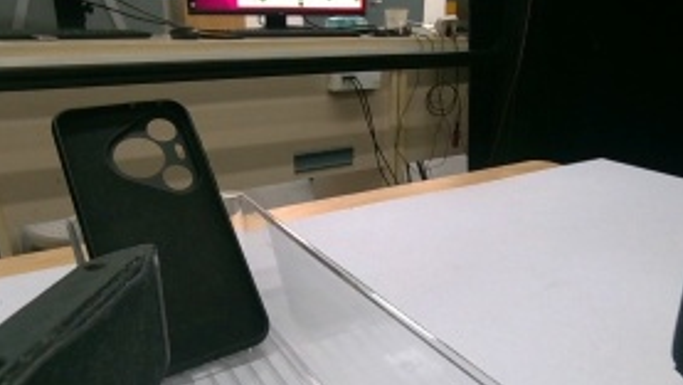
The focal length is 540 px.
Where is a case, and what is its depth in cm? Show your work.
Location: (168, 235)
Edges: (91, 254), (223, 204)
Size in the image = sqrt((223 - 91)^2 + (254 - 204)^2) = 141 px
Actual size ≈ 7.7 cm
Distance from the camera = focal length * actual size / size in the image = 540 * 7.7 / 141 = 29.5 cm
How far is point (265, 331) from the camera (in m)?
0.298
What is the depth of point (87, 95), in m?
1.279
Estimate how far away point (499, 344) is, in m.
0.311
